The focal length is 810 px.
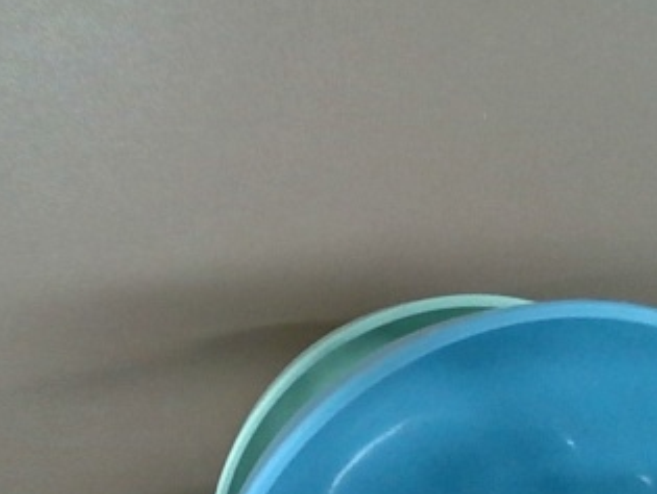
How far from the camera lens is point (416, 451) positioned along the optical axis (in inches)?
7.00

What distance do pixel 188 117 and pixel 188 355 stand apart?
0.072 m

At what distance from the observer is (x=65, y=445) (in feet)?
0.799

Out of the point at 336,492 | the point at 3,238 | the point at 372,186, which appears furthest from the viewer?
the point at 372,186

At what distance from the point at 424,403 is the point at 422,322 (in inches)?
1.94

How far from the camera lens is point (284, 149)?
0.817 ft

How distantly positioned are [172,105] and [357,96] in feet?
0.183

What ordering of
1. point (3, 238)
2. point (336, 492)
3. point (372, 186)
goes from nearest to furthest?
point (336, 492)
point (3, 238)
point (372, 186)

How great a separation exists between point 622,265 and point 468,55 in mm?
86

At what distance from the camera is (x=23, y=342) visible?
23.9 cm

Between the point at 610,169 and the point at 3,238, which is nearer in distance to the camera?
the point at 3,238

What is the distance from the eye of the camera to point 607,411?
6.55 inches

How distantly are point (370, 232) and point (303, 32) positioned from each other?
63 mm

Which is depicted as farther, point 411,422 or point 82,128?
point 82,128

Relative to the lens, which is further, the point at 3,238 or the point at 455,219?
the point at 455,219

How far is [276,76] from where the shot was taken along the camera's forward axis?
24.7 centimetres

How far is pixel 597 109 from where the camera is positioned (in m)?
0.267

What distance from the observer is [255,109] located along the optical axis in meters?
0.246

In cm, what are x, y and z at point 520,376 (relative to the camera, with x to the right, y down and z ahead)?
(3.9, 2.7, 16.8)

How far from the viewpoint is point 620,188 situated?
0.890 ft

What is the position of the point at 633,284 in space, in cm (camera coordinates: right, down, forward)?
(10.0, 1.3, 27.5)

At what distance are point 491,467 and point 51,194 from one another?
0.482ft

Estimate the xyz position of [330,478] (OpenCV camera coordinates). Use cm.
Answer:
(0.0, 5.1, 17.4)
